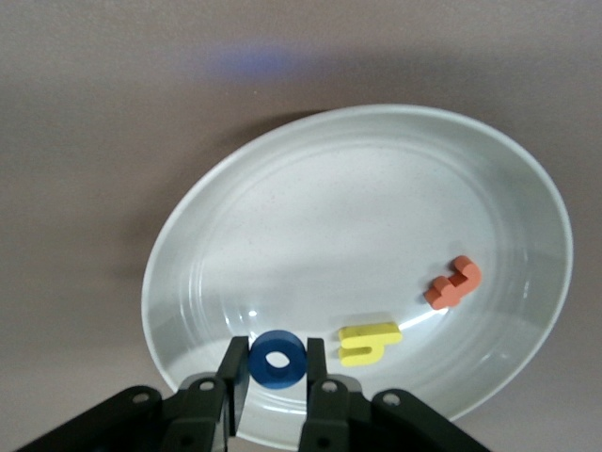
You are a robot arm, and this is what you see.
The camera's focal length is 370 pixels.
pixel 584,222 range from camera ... 18.7 centimetres
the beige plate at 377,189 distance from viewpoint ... 16.3 centimetres
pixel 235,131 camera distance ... 14.9 centimetres
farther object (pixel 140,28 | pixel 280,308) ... Pixel 280,308
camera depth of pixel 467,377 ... 21.0 centimetres
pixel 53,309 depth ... 17.9 centimetres
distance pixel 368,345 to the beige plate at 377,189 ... 8.7 centimetres
